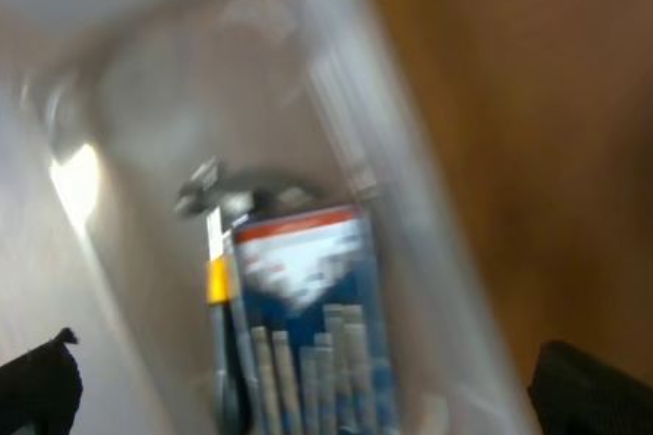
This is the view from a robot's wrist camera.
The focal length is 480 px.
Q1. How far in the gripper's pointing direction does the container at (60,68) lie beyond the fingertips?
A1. 201 mm

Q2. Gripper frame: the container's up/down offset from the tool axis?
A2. Up 32 mm

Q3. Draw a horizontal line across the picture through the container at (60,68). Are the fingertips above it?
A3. No

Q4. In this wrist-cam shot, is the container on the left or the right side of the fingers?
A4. Left

